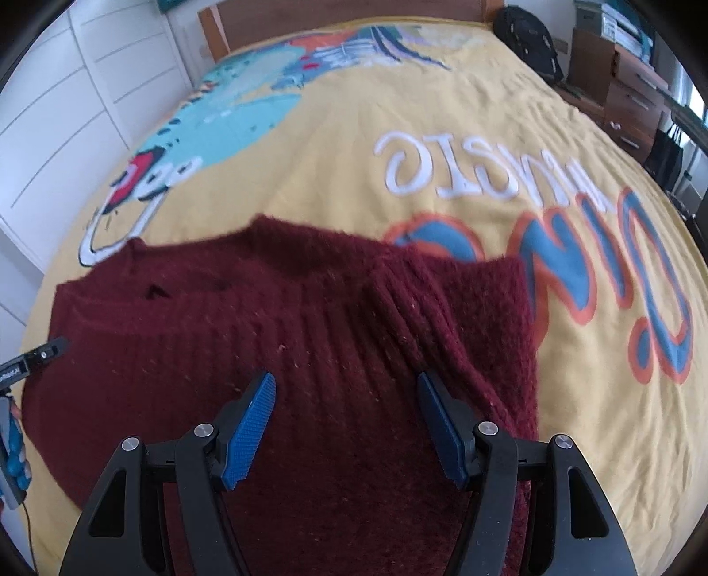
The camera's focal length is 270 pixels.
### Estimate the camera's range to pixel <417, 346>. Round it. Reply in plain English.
Pixel <417, 346> is at a depth of 0.12 meters.

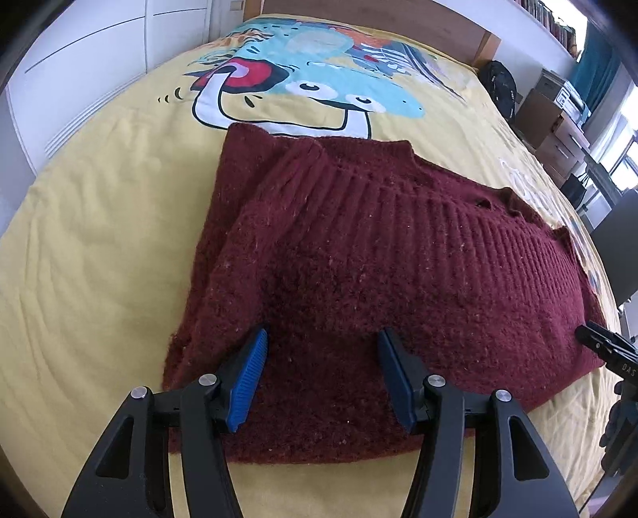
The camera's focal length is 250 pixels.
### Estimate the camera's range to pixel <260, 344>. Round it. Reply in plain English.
Pixel <260, 344> is at a depth of 0.10 meters.

